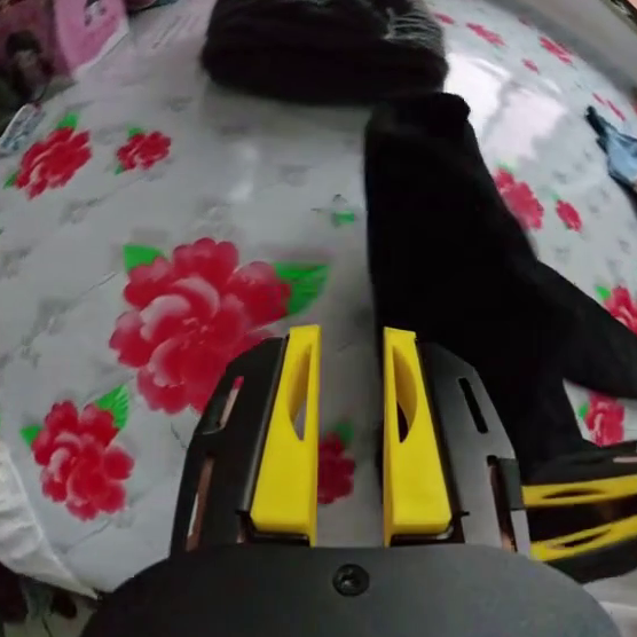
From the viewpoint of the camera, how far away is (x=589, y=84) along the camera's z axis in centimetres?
87.7

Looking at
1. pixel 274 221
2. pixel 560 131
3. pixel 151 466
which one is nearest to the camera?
pixel 151 466

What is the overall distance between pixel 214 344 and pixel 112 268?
0.572 feet

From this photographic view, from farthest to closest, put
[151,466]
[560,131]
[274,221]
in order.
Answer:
1. [560,131]
2. [274,221]
3. [151,466]

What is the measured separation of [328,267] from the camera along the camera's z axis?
1.360 feet

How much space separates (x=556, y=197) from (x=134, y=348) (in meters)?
0.812

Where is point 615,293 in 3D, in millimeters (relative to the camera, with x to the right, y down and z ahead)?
(640, -62, 504)

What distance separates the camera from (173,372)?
35.1cm

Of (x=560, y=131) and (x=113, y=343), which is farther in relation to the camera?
(x=560, y=131)

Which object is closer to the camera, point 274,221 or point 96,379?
point 96,379

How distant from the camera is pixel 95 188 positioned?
39.8 cm

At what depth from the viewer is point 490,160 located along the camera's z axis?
0.537 metres

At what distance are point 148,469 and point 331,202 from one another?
1.370 ft

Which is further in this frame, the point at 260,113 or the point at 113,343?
the point at 260,113

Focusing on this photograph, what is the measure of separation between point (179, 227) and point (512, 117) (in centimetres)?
78.7

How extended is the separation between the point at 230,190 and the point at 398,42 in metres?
0.353

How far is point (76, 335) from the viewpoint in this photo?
34.3 cm

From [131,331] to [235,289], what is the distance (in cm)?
13.9

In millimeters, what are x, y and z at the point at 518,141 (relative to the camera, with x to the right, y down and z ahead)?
(445, -416, 581)

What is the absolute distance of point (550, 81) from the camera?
75.2 cm

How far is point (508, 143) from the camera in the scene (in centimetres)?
56.9

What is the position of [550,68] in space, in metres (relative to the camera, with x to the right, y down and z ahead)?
(0.853, -0.990, 0.802)

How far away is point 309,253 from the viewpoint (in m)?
0.416
